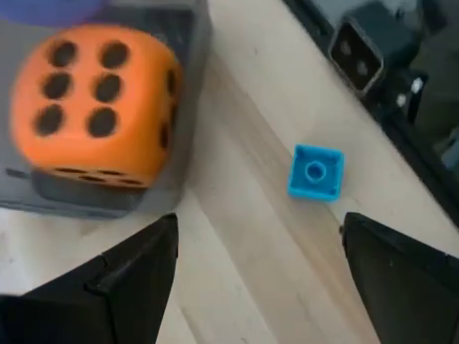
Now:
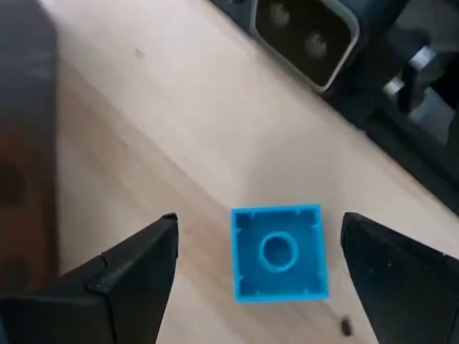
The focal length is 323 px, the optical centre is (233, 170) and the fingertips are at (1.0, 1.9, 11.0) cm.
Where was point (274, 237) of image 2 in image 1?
[315, 163]
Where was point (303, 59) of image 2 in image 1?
[355, 76]
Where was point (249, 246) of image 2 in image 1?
[300, 164]
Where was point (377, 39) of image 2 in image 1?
[394, 71]
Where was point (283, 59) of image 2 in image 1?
[343, 73]
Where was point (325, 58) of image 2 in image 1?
[366, 77]
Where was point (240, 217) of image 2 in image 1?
[298, 149]
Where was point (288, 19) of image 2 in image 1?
[349, 51]
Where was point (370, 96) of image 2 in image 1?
[389, 107]
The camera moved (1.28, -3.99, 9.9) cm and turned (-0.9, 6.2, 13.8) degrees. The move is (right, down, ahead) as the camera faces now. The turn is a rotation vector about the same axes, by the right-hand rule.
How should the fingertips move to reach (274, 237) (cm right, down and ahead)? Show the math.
In image 1: (315, 163)
Lens distortion: small
With the camera's turn undone = (315, 163) rotated by (0.9, -6.2, -13.8) degrees = (275, 143)
Disparity in y = 143 - 237 = -94 px
Pixels from centre = 143 - 170 = -27 px
Depth = (focal length * move down - pixels from centre * move ahead) / disparity = (323 * (-3.99) - (-27) * 9.9) / (-94) = (-1288.77 - (-267.3)) / (-94) = -1021.47 / (-94) = 10.9 cm
Right of the camera = (x - centre x) * depth / focal length = (274 - 233) * 10.9 / 323 = 1.4 cm
Down from the camera = (y - centre y) * depth / focal length = (237 - 170) * 10.9 / 323 = 2.3 cm
Offset = (right, down, depth) - fingertips = (1.4, 2.3, 10.9) - (1.0, 1.9, 11.0) = (0.4, 0.4, -0.1) cm
Is that point where the fingertips would close? yes
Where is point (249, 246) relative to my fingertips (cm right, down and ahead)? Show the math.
In image 1: (300, 164)
Lens distortion: small
With the camera's turn undone = (300, 164) rotated by (0.9, -6.2, -13.8) degrees = (261, 148)
Disparity in y = 148 - 246 = -98 px
Pixels from centre = 148 - 170 = -22 px
Depth = (focal length * move down - pixels from centre * move ahead) / disparity = (323 * (-3.99) - (-22) * 9.9) / (-98) = (-1288.77 - (-217.8)) / (-98) = -1070.97 / (-98) = 10.9 cm
Right of the camera = (x - centre x) * depth / focal length = (249 - 233) * 10.9 / 323 = 0.5 cm
Down from the camera = (y - centre y) * depth / focal length = (246 - 170) * 10.9 / 323 = 2.6 cm
Offset = (right, down, depth) - fingertips = (0.5, 2.6, 10.9) - (1.0, 1.9, 11.0) = (-0.5, 0.7, -0.1) cm
Is that point where the fingertips would close? yes
